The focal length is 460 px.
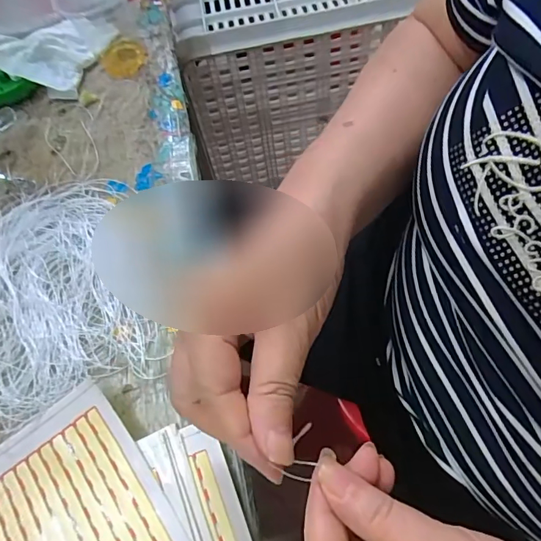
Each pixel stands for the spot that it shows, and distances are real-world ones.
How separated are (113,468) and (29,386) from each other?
0.09m

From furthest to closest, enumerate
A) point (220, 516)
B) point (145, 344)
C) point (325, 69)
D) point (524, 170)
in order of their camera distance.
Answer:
point (325, 69) > point (145, 344) > point (220, 516) > point (524, 170)

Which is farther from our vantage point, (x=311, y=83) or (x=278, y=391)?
(x=311, y=83)

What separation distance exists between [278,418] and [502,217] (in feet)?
0.40

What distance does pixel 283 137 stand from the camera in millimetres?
729

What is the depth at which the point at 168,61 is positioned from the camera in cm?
45.9

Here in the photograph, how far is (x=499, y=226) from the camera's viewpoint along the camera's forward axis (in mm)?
187

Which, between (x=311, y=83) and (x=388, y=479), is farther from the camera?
(x=311, y=83)

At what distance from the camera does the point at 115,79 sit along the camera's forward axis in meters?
0.46

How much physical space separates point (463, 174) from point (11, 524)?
31.7cm

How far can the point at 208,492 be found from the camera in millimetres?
275

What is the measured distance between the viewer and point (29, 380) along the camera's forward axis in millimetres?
320

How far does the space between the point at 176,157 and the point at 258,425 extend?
0.28 metres

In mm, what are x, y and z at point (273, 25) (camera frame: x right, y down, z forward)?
(3, -298, 560)

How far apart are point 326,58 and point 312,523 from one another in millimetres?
576

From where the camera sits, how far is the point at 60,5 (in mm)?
604

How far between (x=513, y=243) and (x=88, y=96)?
40.9 cm

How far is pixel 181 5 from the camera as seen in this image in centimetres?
62.1

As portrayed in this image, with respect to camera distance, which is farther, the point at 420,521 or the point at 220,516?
the point at 220,516

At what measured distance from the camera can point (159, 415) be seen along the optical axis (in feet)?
1.00

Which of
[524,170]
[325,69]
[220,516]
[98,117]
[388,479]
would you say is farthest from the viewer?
[325,69]

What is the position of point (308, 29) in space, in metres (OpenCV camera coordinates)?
(0.048, -0.300, 0.572)

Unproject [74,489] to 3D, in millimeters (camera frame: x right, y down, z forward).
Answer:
(-120, 134, 281)
